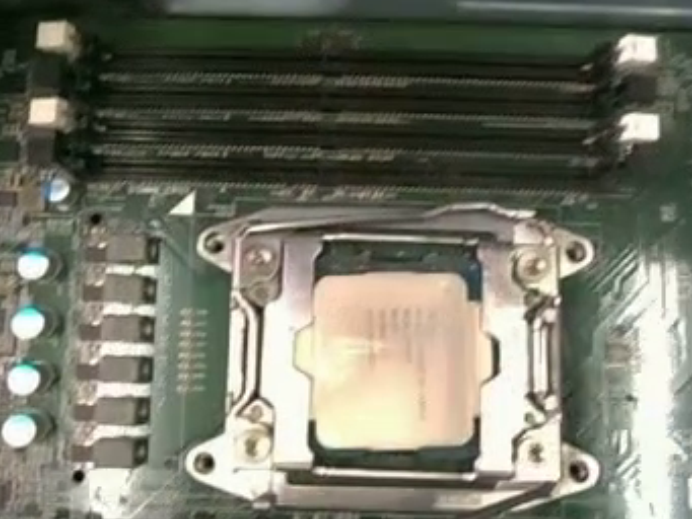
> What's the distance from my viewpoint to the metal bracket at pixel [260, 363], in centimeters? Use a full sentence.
From the viewpoint of this photo, the metal bracket at pixel [260, 363] is 20.4 cm away.
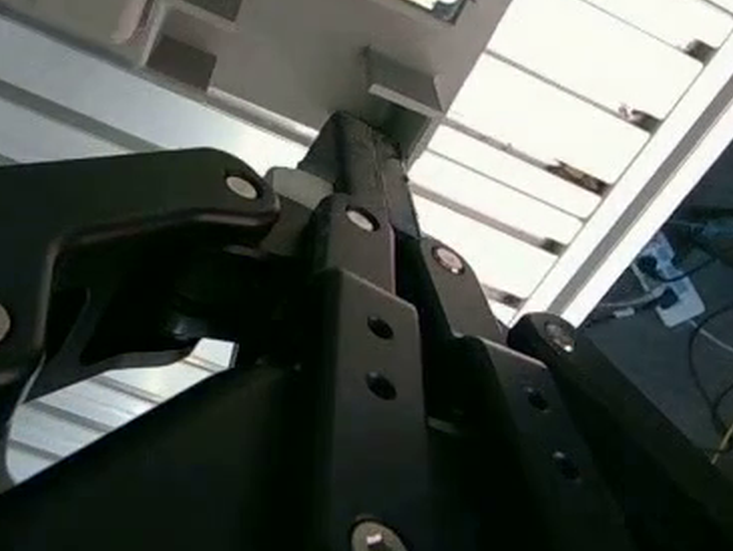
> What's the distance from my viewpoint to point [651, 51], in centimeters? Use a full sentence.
From the viewpoint of this photo, point [651, 51] is 36.7 cm away.
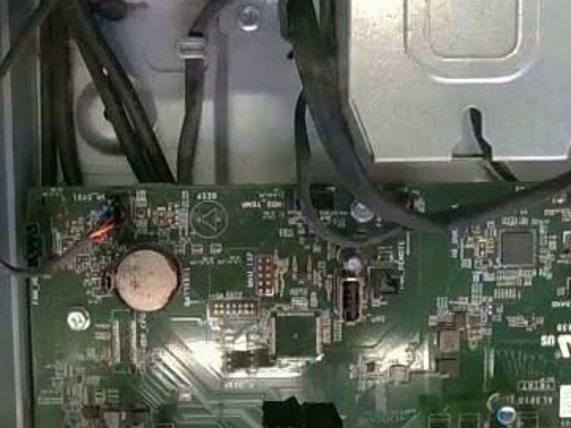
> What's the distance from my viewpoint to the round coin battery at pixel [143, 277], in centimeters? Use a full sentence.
From the viewpoint of this photo, the round coin battery at pixel [143, 277] is 20.3 cm away.
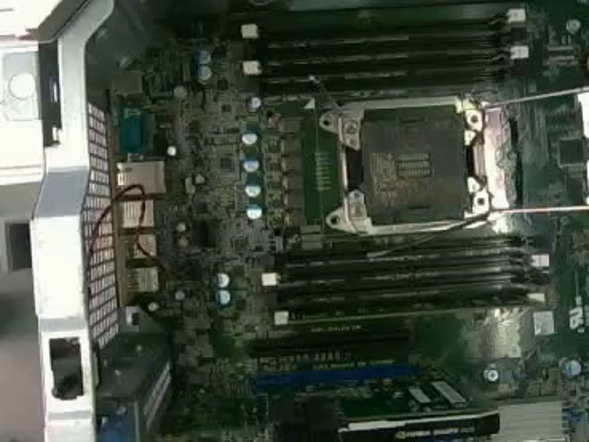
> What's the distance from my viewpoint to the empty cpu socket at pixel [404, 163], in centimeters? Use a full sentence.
From the viewpoint of this photo, the empty cpu socket at pixel [404, 163] is 35.9 cm away.
